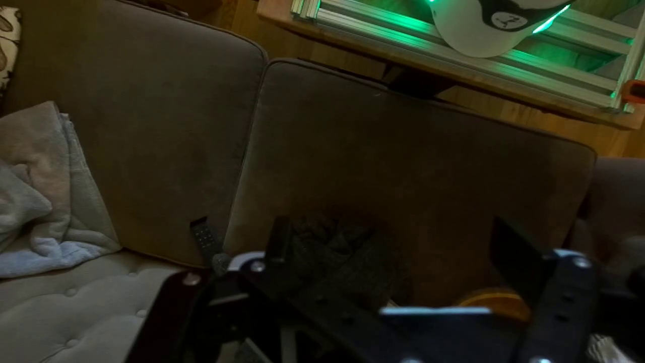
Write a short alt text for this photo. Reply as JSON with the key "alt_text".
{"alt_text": "Dim view from above of a brown couch with a remote and a grey blanket, beside a metal frame lit in green, with dark gripper parts along the bottom edge"}
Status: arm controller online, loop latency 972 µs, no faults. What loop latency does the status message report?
972 µs
Is distance camera to the remote @ x=204, y=240 smaller than 17 in? Return a boolean.
False
Next: depth of pixel x=436, y=259 minus depth of pixel x=572, y=304.
30.3 in
Farther one, pixel x=154, y=239 or pixel x=357, y=256?
Pixel x=154, y=239
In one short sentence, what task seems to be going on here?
The gripper is over a couch with a few things on it, but the exact task isn't clear.
Report the point-to-point distance between the remote @ x=204, y=240 and the grey blanket @ x=45, y=201.
14.0 in
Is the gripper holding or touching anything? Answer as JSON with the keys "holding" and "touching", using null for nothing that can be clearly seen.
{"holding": null, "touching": null}
